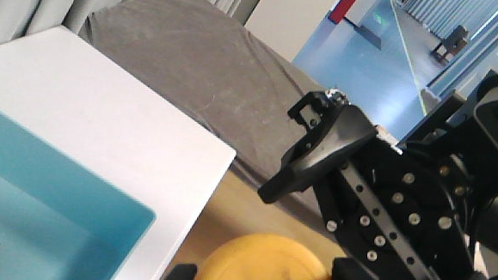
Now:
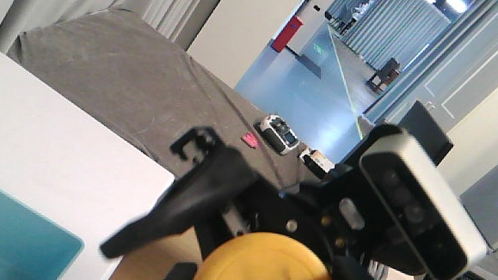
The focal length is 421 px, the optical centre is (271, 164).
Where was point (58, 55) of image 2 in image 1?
[125, 34]
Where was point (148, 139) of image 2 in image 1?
[210, 115]
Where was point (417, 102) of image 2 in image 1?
[491, 71]
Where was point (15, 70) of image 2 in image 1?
[86, 49]
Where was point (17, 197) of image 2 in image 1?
[93, 171]
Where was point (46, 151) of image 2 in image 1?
[118, 127]
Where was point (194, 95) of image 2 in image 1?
[253, 71]
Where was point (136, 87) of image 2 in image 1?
[197, 63]
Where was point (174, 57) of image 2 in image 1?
[232, 33]
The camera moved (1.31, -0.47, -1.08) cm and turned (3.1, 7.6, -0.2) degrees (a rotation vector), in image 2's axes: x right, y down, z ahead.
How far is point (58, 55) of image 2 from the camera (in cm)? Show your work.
In image 1: (125, 34)
Lens distortion: small
Without the rotation = (125, 34) rotated by (-3.1, -7.6, 0.2) degrees = (62, 51)
Disparity in x = 62 − 58 = 4 px, too small to triangulate
Depth ≈ 104.8 cm
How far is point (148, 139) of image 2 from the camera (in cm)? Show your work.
In image 1: (210, 115)
Lens distortion: small
Without the rotation = (210, 115) rotated by (-3.1, -7.6, 0.2) degrees = (152, 137)
Disparity in x = 152 − 148 = 4 px, too small to triangulate
Depth ≈ 101.7 cm
